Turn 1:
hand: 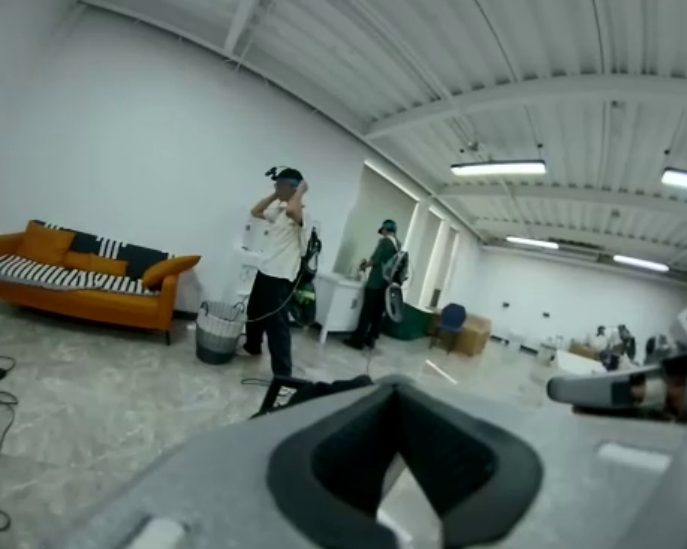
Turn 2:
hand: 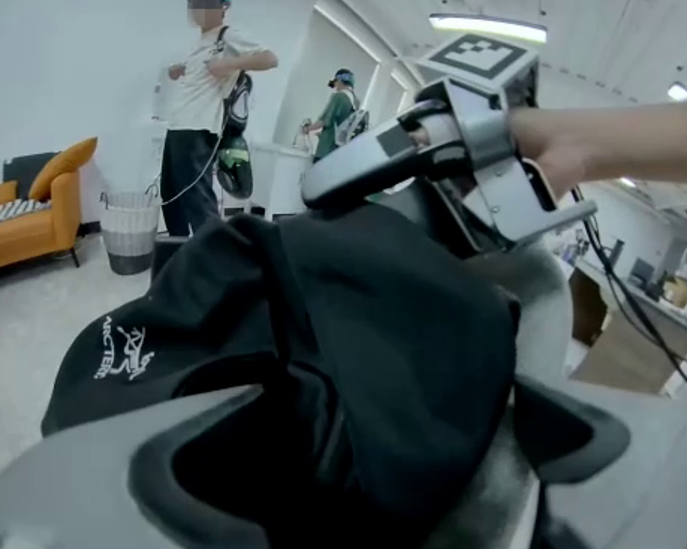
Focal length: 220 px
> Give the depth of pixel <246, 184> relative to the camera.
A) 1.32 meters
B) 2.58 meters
A) 1.32 meters
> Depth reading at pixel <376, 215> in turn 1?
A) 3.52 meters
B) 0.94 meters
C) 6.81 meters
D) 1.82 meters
A) 3.52 meters
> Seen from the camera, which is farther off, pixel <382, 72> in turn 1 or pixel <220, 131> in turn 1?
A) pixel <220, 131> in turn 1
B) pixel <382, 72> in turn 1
A) pixel <220, 131> in turn 1
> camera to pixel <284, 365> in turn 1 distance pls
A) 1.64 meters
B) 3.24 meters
A) 1.64 meters
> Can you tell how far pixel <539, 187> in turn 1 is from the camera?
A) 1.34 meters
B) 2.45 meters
B) 2.45 meters
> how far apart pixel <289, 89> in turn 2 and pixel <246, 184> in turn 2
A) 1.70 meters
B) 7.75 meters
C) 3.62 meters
A) 1.70 meters
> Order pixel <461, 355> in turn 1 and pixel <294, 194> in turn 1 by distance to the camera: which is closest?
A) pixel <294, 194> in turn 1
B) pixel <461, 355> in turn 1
A) pixel <294, 194> in turn 1
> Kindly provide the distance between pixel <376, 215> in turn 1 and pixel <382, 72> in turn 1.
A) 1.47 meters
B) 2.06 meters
B) 2.06 meters
